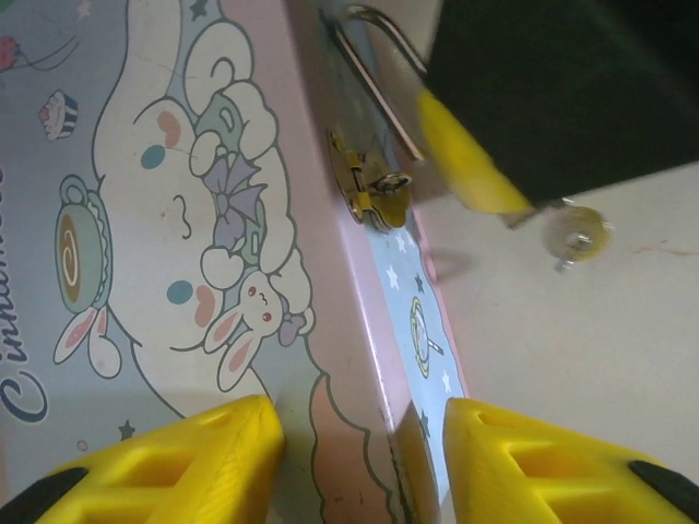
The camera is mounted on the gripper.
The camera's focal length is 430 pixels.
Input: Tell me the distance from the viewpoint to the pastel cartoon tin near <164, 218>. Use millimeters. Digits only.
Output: 112
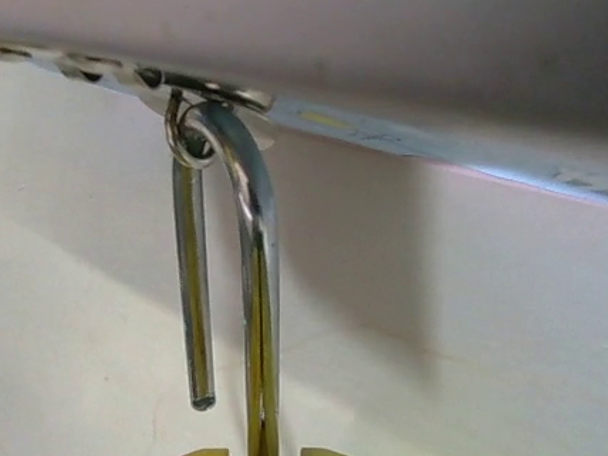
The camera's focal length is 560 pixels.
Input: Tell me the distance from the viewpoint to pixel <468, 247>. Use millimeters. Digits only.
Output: 95
